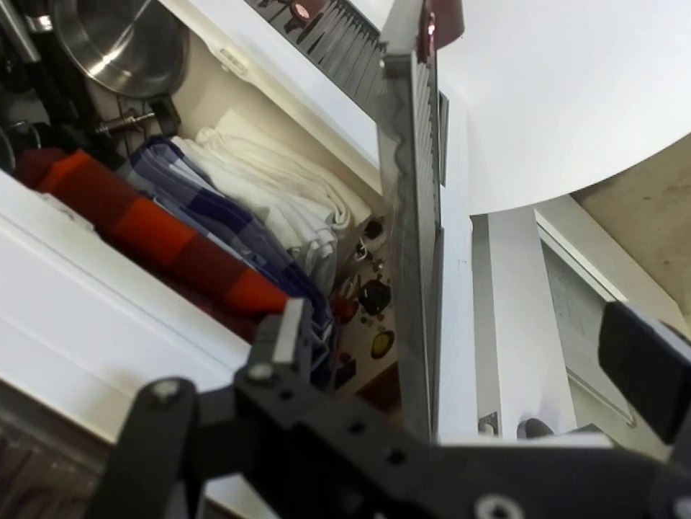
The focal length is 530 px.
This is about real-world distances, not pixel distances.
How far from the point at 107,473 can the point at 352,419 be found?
42mm

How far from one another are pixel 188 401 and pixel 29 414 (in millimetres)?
76

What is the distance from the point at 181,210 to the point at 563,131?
51.3 cm

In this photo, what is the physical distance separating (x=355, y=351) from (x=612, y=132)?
18.90 inches

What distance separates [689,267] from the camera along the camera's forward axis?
1.666 m

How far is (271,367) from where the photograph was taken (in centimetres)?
11.7

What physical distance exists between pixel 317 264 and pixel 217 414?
0.294 metres

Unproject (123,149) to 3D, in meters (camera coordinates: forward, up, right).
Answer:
(0.400, 0.083, -0.167)

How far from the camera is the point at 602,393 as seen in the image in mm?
1295

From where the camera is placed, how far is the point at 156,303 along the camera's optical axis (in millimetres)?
188

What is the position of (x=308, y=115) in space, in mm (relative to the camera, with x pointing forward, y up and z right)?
(367, 100, -26)

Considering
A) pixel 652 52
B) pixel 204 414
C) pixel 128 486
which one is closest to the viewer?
pixel 128 486

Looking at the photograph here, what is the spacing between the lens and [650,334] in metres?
0.134

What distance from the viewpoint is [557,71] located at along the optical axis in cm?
62.1

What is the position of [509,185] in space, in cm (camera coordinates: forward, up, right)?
(72.5, 10.2, 22.7)

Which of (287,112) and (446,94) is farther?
(446,94)

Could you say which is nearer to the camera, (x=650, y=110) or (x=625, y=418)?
(x=650, y=110)

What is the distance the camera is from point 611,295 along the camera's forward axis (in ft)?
4.889

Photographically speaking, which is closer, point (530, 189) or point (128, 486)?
point (128, 486)

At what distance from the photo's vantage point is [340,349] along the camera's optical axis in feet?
1.313

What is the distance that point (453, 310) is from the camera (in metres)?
0.339

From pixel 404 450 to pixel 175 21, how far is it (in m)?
0.377

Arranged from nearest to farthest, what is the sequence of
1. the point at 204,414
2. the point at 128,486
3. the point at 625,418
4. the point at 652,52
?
the point at 128,486
the point at 204,414
the point at 652,52
the point at 625,418
